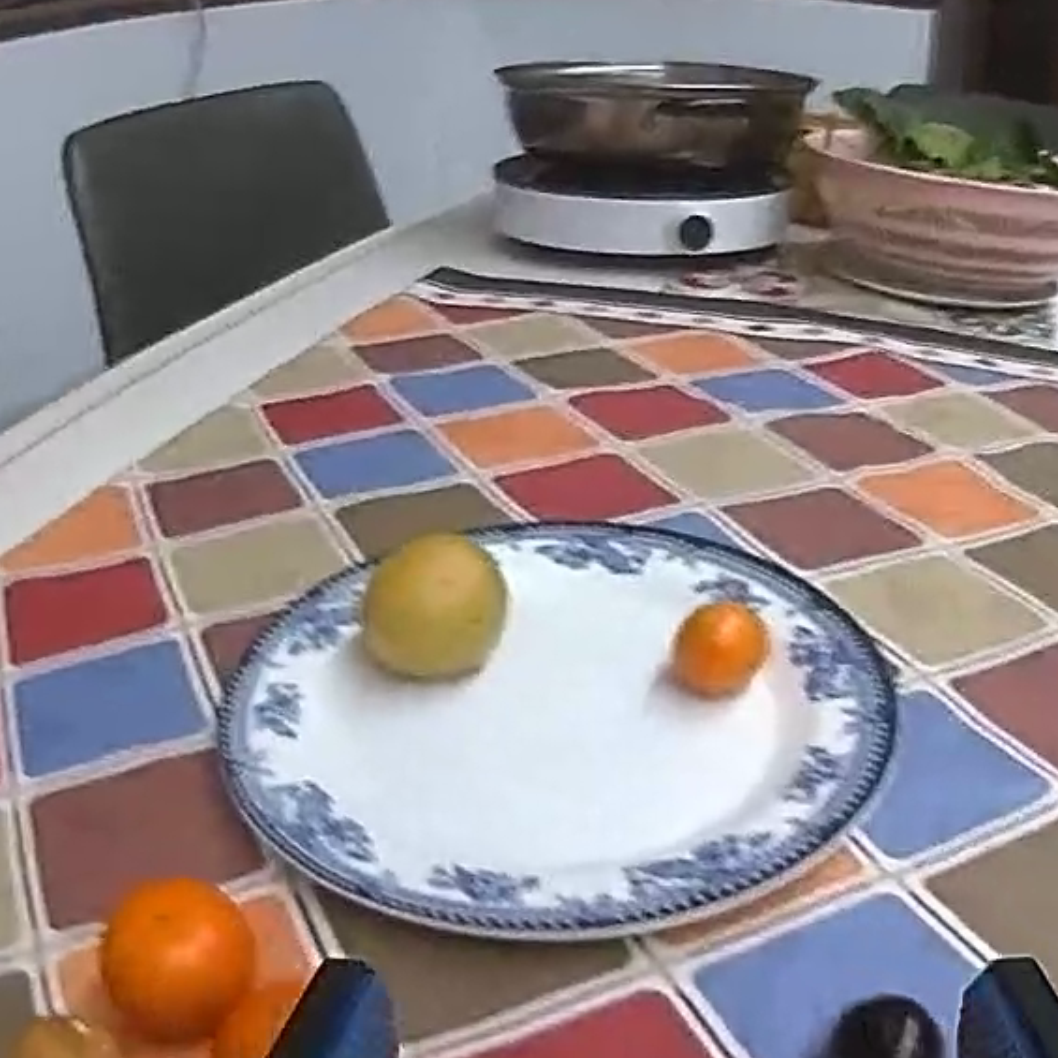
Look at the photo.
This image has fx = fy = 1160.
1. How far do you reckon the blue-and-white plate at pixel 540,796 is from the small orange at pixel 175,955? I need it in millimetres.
127 mm
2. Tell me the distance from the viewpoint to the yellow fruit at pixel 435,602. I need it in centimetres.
37 cm
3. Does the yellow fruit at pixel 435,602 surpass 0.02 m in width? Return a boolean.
true
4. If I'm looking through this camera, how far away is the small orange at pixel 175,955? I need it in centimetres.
25 cm
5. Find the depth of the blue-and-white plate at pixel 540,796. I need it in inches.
14 in
